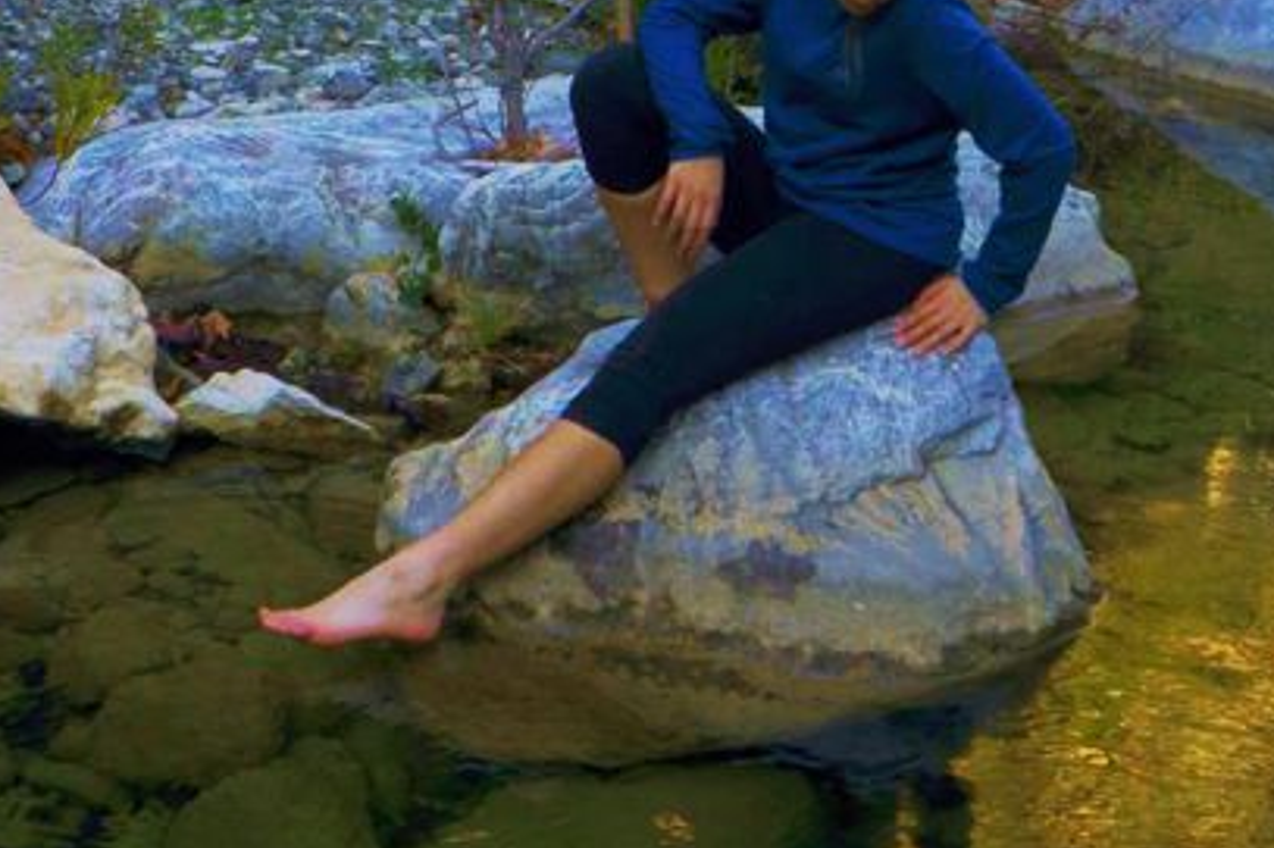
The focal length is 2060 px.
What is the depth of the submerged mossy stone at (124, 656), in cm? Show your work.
Opposite edges: (49, 688), (186, 613)
Real span ≈ 30.0 cm
Span in the image = √((186 − 49)² + (688 − 613)²) = 156 px
Depth = focal length × real span ÷ span in the image = 2060 × 30.0 ÷ 156 = 396.2 cm
